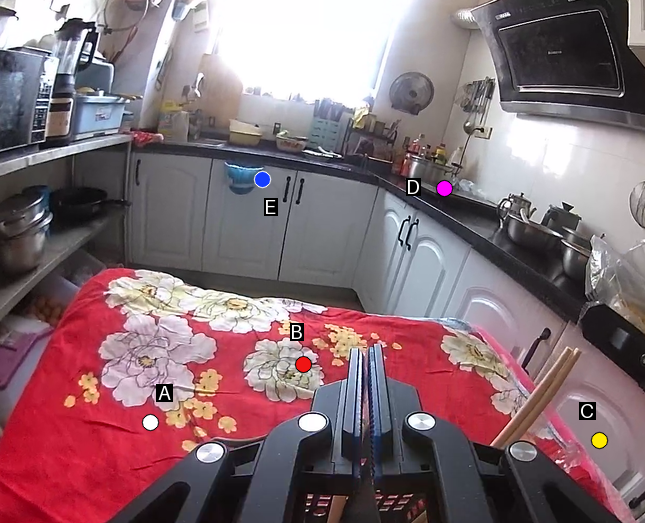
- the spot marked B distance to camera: 41.7 centimeters
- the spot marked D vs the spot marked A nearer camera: the spot marked A
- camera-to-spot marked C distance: 33.7 centimeters
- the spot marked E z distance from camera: 147.0 centimeters
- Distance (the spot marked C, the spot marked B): 52.6 centimeters
